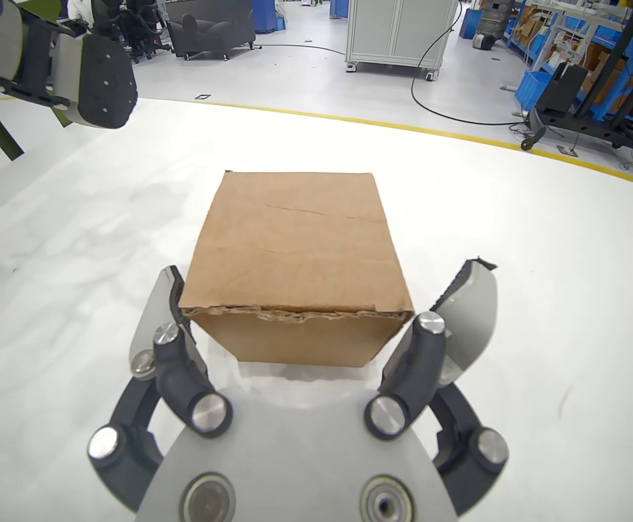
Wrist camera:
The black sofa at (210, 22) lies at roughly 2503 mm from the camera.
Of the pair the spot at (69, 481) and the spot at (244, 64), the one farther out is the spot at (244, 64).
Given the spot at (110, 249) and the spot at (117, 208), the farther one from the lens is the spot at (117, 208).
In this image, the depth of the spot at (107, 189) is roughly 259 mm.
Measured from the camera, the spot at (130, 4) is 2712 mm away.
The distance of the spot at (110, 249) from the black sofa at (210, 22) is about 3578 mm.
